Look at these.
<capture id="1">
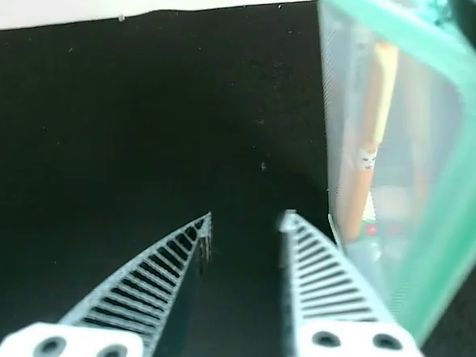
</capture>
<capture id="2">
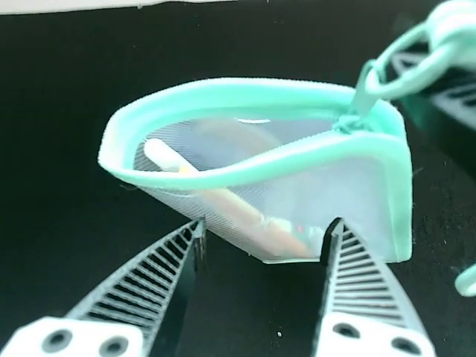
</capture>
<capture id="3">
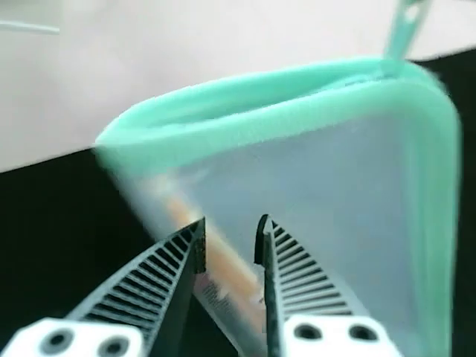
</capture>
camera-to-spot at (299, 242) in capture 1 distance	11.8 centimetres
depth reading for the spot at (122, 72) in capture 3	39.3 centimetres
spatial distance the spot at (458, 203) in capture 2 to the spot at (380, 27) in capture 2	23.6 centimetres
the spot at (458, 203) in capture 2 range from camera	32.3 centimetres
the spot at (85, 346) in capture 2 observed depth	7.3 centimetres
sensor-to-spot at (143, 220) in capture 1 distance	34.2 centimetres
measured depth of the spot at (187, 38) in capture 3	40.3 centimetres
